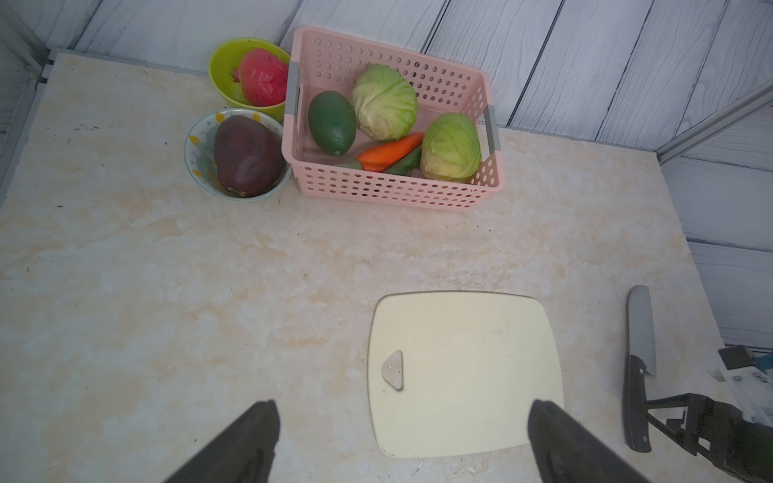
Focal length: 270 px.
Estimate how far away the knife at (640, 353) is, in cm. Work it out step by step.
Physical size ≈ 26.2 cm
Endpoints: (636, 451), (644, 285)
Apparent size = sqrt((644 - 636)^2 + (451 - 285)^2) = 166 px
Distance = focal length * physical size / apparent size = 270 * 26.2 / 166 = 42.6 cm
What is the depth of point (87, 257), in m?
0.300
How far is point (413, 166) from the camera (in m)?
0.429
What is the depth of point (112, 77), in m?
0.364
